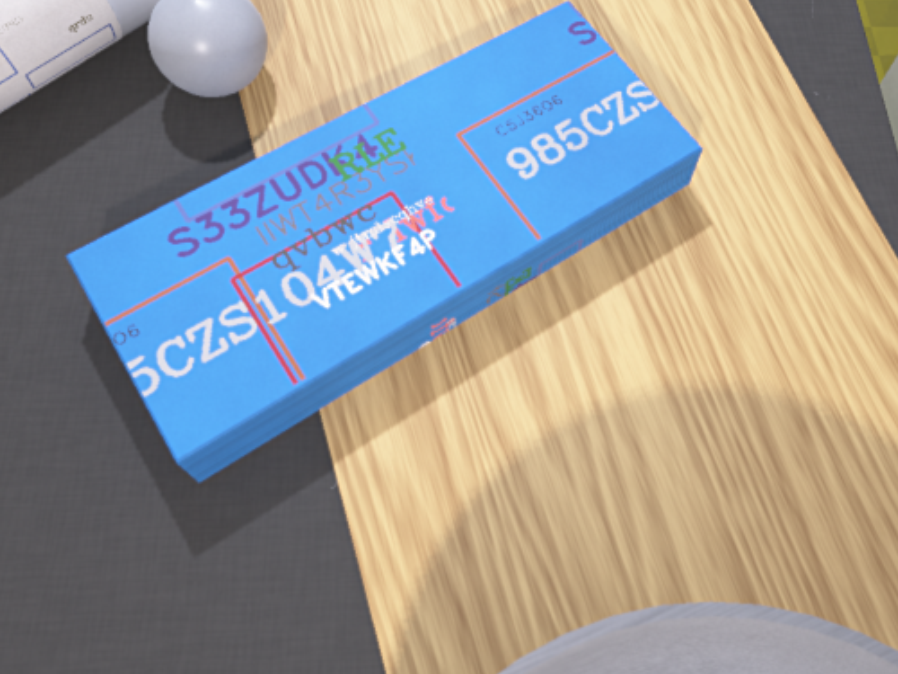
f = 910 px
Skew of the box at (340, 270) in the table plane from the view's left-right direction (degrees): 33°
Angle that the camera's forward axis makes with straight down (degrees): 22°
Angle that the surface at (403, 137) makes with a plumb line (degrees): 90°
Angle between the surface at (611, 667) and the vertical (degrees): 25°
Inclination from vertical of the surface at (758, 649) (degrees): 17°
